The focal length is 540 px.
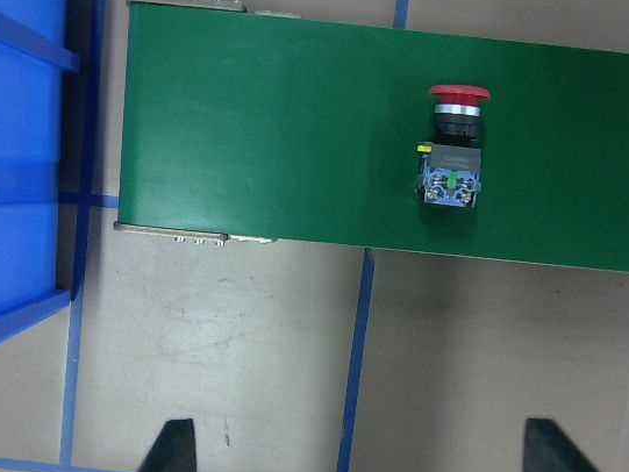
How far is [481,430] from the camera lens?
46.3cm

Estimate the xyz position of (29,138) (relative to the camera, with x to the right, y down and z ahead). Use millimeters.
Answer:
(-203, -69, 388)

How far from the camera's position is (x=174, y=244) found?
449 millimetres

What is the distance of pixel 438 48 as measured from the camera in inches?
14.39

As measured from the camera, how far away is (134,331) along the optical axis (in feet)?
1.50

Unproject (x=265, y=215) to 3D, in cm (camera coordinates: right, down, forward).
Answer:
(-3.4, -1.4, 37.7)

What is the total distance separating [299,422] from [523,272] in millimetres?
229

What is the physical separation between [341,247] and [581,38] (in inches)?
10.03

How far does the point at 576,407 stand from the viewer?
459 millimetres

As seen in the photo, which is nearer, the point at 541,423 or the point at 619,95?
the point at 541,423

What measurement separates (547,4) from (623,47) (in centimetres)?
7.1

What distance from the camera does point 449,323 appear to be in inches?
17.84

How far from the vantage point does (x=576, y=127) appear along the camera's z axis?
37.2 cm

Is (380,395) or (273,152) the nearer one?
(273,152)

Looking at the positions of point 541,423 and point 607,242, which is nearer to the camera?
point 541,423

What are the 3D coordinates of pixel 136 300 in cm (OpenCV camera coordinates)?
(-14.9, 5.4, 45.5)

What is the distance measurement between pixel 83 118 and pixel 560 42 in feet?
1.28

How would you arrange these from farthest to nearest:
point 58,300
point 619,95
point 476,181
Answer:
point 58,300 > point 619,95 > point 476,181

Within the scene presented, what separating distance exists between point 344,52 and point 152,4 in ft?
0.43

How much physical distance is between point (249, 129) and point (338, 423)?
10.27 inches

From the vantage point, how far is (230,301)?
0.45 meters

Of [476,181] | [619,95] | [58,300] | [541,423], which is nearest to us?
[541,423]

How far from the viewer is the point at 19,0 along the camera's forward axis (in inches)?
13.80
